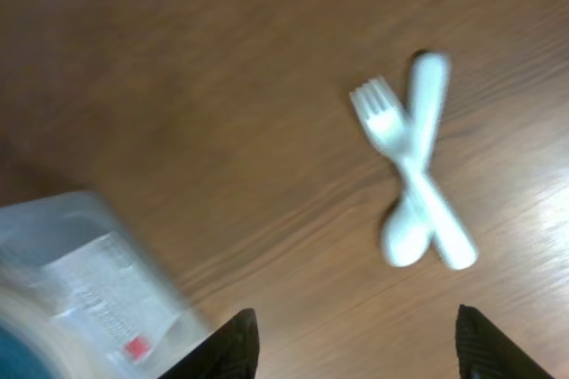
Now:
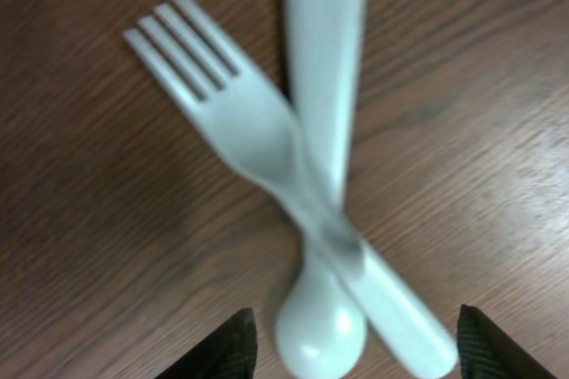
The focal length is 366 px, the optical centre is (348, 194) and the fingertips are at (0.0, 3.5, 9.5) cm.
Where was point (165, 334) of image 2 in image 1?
[329, 229]
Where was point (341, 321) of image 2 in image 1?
[415, 230]
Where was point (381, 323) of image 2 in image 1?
[435, 235]
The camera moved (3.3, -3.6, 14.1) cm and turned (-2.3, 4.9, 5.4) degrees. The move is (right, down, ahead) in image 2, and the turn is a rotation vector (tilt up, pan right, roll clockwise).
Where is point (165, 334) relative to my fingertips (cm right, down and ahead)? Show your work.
In image 1: (329, 229)
Lens distortion: small
Corrected for the turn = (329, 229) rotated by (2.3, -4.9, -5.4) degrees = (300, 218)
Parallax in x = 300 - 165 = 135 px
Pixels from centre = 300 - 348 = -48 px
Depth = (focal length * move right - pixels from centre * move ahead) / parallax = (366 * 3.3 - (-48) * 14.1) / 135 = (1207.8 - (-676.8)) / 135 = 1884.6 / 135 = 14.0 cm
Right of the camera = (x - centre x) * depth / focal length = (165 - 348) * 14.0 / 366 = -7.0 cm
Down from the camera = (y - centre y) * depth / focal length = (334 - 194) * 14.0 / 366 = 5.4 cm
Offset = (right, down, depth) - fingertips = (-7.0, 5.4, 14.0) - (0.0, 3.5, 9.5) = (-7.0, 1.9, 4.5) cm
Between the fingers? no
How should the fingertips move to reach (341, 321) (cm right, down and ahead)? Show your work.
In image 1: (415, 230)
Lens distortion: small
Corrected for the turn = (415, 230) rotated by (2.3, -4.9, -5.4) degrees = (385, 210)
Parallax in y = 210 - 321 = -111 px
Pixels from centre = 210 - 194 = 16 px
Depth = (focal length * move down - pixels from centre * move ahead) / parallax = (366 * (-3.6) - 16 * 14.1) / (-111) = (-1317.6 - 225.6) / (-111) = -1543.2 / (-111) = 13.9 cm
Right of the camera = (x - centre x) * depth / focal length = (341 - 348) * 13.9 / 366 = -0.3 cm
Down from the camera = (y - centre y) * depth / focal length = (321 - 194) * 13.9 / 366 = 4.8 cm
Offset = (right, down, depth) - fingertips = (-0.3, 4.8, 13.9) - (0.0, 3.5, 9.5) = (-0.3, 1.3, 4.4) cm
Between the fingers? no
